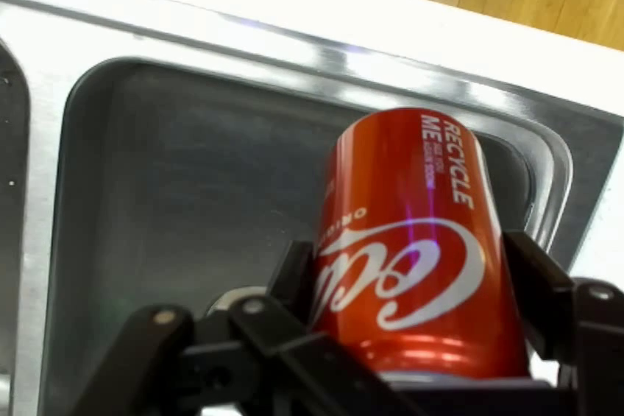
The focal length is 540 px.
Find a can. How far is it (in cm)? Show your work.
Pixel: (403, 217)
Opposite edges: (317, 243), (502, 243)
Apparent size = 502 - 317 = 185 px
Real size: about 5.1 cm
Distance from the camera = focal length * real size / apparent size = 540 * 5.1 / 185 = 14.9 cm
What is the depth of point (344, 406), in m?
0.081
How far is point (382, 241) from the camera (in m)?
0.138
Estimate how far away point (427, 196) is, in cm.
14.5
